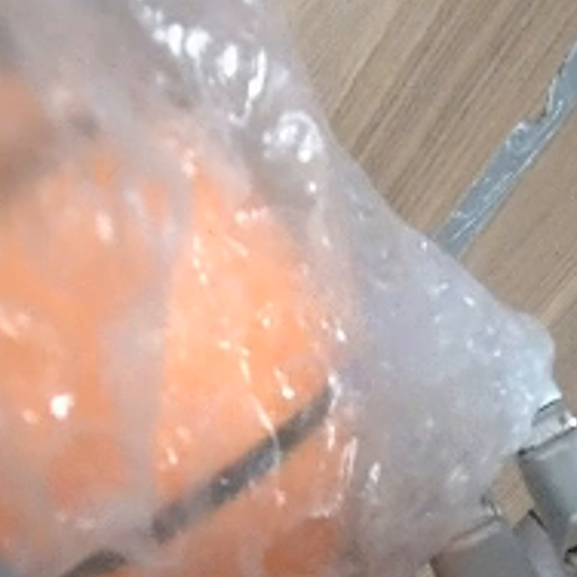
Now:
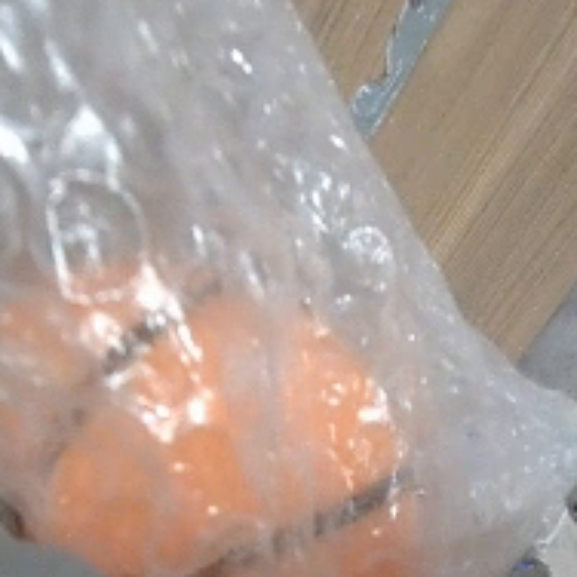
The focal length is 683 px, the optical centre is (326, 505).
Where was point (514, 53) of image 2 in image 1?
out of view
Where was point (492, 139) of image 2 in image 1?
out of view
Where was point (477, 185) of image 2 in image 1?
out of view
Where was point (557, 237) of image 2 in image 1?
out of view
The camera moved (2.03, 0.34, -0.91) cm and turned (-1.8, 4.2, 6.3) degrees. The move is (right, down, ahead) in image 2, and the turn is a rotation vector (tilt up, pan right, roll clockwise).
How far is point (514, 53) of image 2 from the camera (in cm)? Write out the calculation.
Same point in image 1: out of view, so can't triangulate
Depth ≈ 26.1 cm
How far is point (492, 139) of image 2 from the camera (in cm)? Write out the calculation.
Same point in image 1: out of view, so can't triangulate
Depth ≈ 28.8 cm
